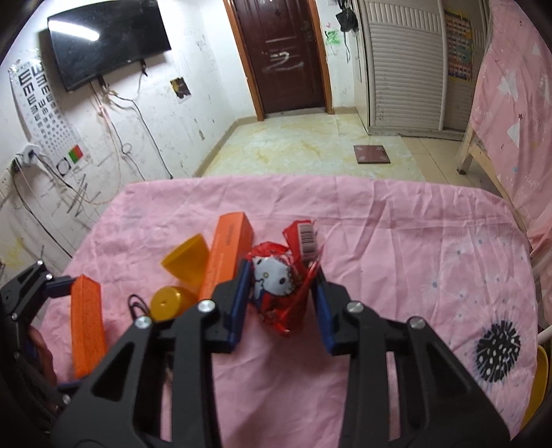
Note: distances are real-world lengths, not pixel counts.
* **straight-line distance the spot at column 186, row 153 to the spot at column 246, row 374:** 174.2 cm
* **straight-line distance the spot at column 368, row 296 to the spot at column 316, row 293:** 5.3 cm
* **straight-line distance the spot at column 295, row 361 to the spot at column 118, row 215:** 31.4 cm
* **the spot at column 316, row 293 depth:** 9.5 cm
* **the spot at column 368, row 296 vs the spot at column 186, row 153 closest:** the spot at column 368, row 296
* **the spot at column 284, row 78 depth estimate:** 203.1 cm
